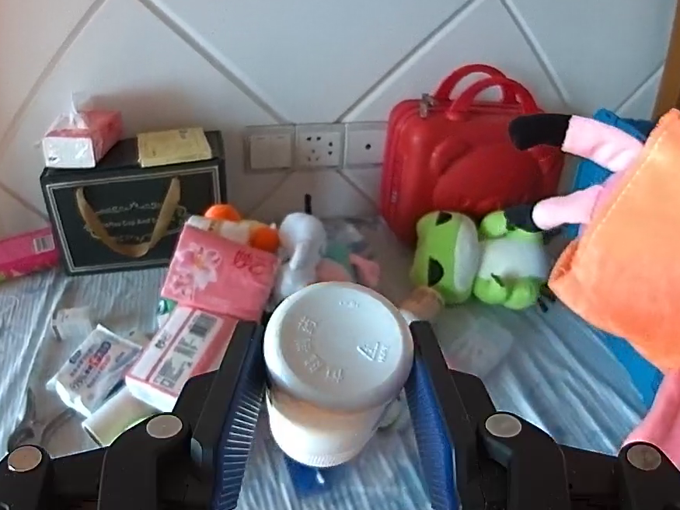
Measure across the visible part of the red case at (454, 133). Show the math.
True size ≈ 21.7 cm
Edges: (438, 87), (483, 215)
Apparent size = √((483 - 438)² + (215 - 87)²) = 136 px
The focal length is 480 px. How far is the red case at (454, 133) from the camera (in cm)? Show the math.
Depth = focal length × true size / apparent size = 480 × 21.7 / 136 = 76.6 cm
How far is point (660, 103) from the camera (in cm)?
84.9
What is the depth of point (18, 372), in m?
0.52
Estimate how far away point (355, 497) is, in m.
0.43
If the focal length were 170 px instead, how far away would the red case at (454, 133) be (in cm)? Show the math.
Depth = focal length × true size / apparent size = 170 × 21.7 / 136 = 27.1 cm
